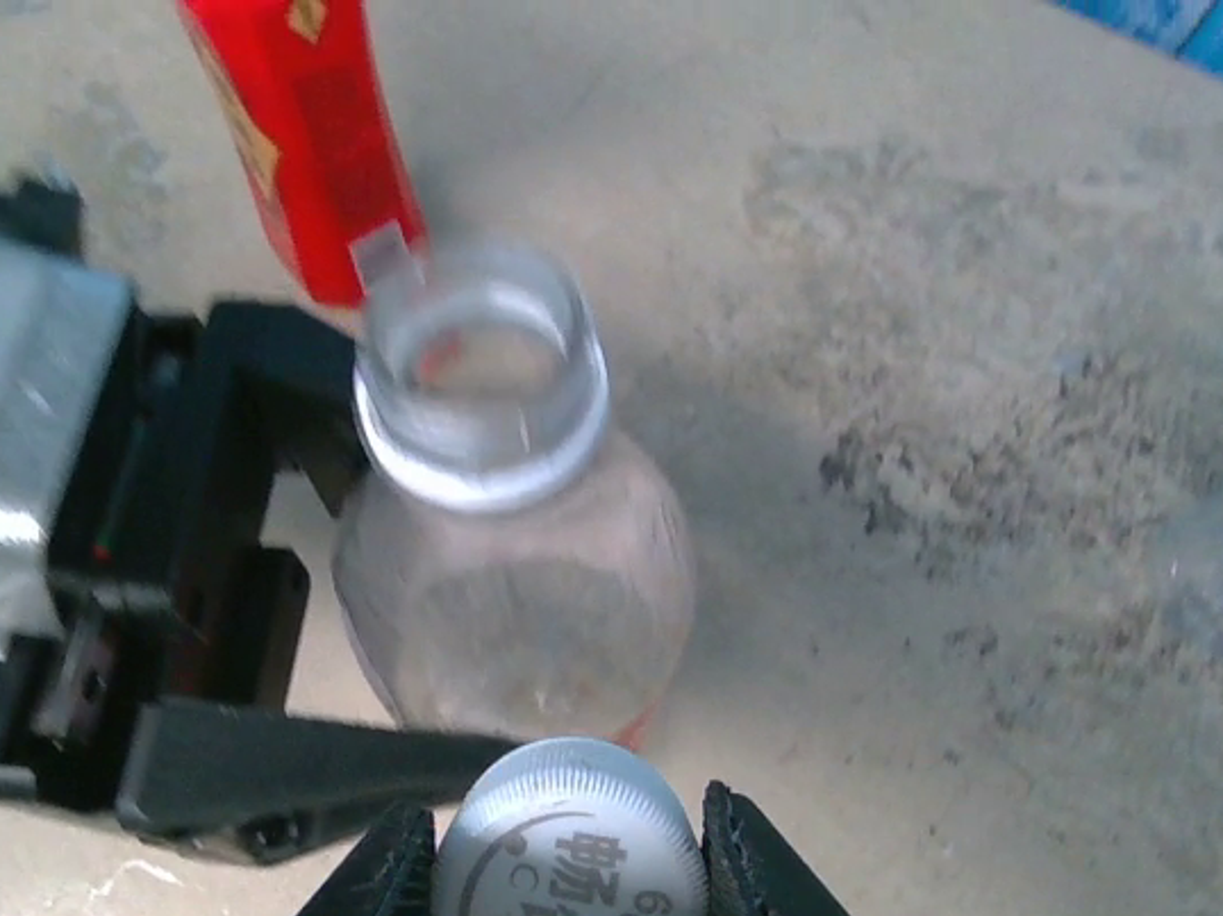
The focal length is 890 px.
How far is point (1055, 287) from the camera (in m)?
0.411
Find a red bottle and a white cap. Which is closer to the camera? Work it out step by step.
Red bottle: at (292, 62), depth ≈ 28.8 cm
White cap: at (569, 864), depth ≈ 9.0 cm
Compare the depths: 9.0 < 28.8
Closer to the camera: white cap
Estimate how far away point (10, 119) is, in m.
0.457
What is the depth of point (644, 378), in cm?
39.4
